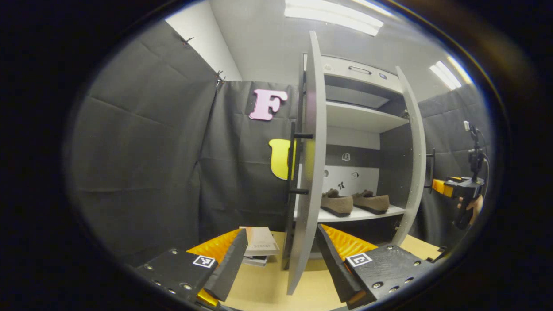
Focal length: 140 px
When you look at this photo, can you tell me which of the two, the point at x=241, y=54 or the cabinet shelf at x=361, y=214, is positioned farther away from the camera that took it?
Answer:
The point at x=241, y=54
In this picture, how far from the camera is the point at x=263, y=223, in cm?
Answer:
Approx. 97.7 cm
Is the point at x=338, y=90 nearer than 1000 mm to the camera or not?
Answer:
Yep
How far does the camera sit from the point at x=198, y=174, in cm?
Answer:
Approx. 93.9 cm
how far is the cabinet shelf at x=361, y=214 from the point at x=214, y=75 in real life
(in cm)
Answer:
Approx. 154.8 cm
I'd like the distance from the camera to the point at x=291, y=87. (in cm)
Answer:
Approx. 116.3 cm
